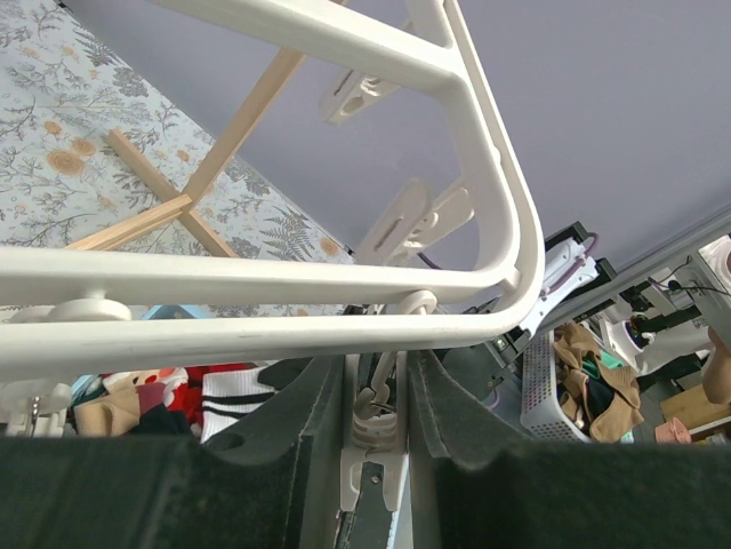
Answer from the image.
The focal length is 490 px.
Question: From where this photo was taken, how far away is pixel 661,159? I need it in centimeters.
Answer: It's 74.8 cm away.

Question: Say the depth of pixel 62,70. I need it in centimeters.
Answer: Around 69.4 cm.

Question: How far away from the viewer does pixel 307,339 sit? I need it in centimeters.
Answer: Its depth is about 9.1 cm.

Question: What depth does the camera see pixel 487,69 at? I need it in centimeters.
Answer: 71.9 cm, roughly.

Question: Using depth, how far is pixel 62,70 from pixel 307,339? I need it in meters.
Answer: Straight line: 0.786 m.

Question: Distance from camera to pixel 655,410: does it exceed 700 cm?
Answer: no

